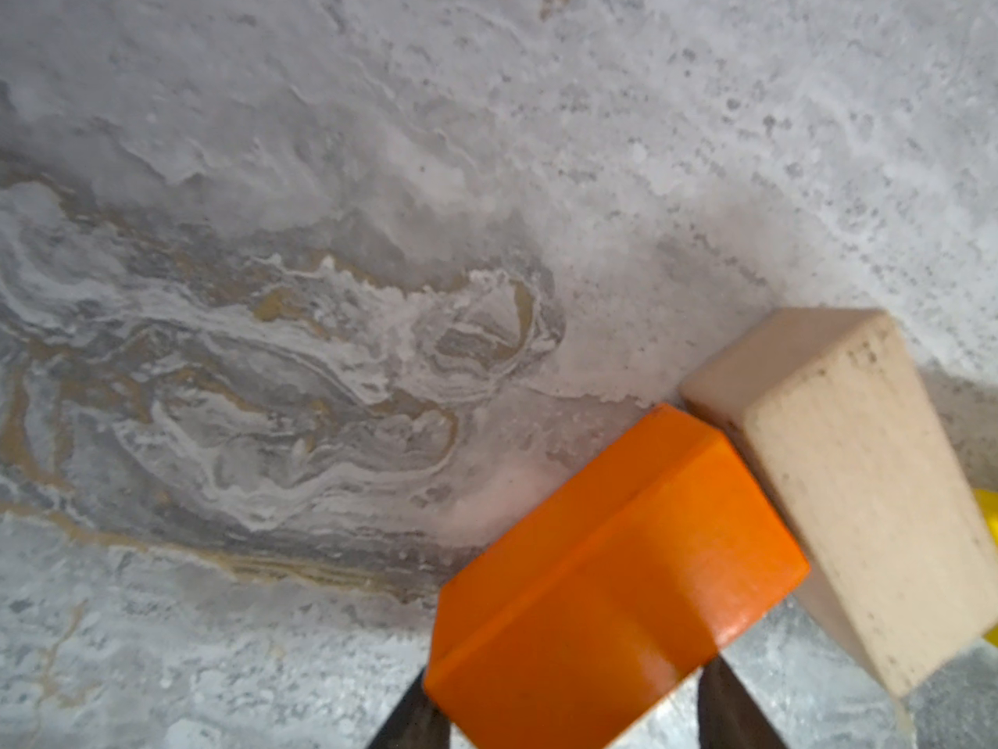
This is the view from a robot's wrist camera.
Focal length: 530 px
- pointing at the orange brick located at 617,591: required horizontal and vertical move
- Right: 0.6 centimeters, up: 2.9 centimeters.
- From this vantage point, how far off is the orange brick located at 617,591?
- 7.5 centimeters.
